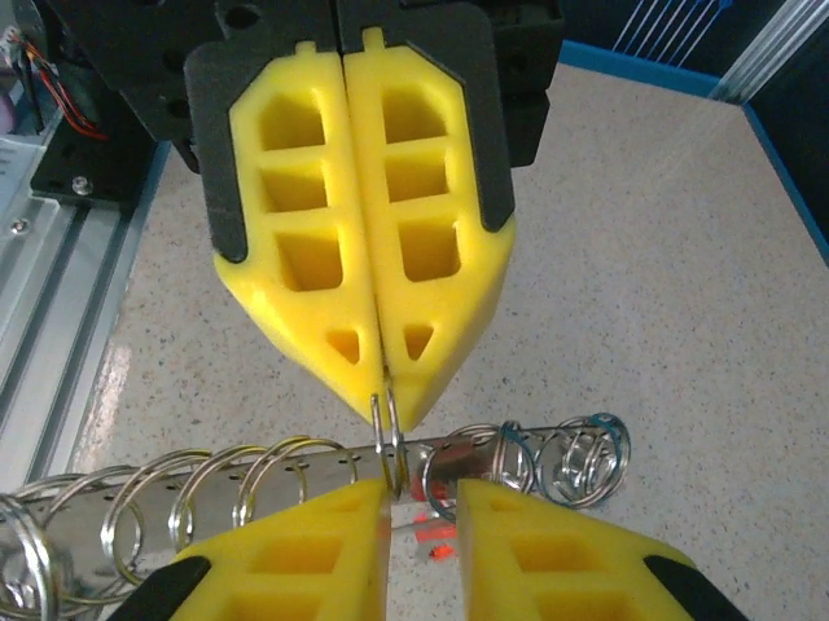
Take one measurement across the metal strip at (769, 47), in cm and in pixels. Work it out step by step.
Actual size ~ 5.3 cm
Opposite edges: (758, 37), (785, 63)
Size in pixels = sqrt((785 - 758)**2 + (63 - 37)**2) = 37 px
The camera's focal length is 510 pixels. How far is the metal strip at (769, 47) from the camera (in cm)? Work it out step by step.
Distance from the camera = focal length * actual size / size in pixels = 510 * 5.3 / 37 = 73.1 cm
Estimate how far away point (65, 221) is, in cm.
36.7
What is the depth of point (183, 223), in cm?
39.1
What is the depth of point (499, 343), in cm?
40.8
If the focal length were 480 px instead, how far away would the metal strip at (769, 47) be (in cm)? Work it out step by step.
Distance from the camera = focal length * actual size / size in pixels = 480 * 5.3 / 37 = 68.8 cm
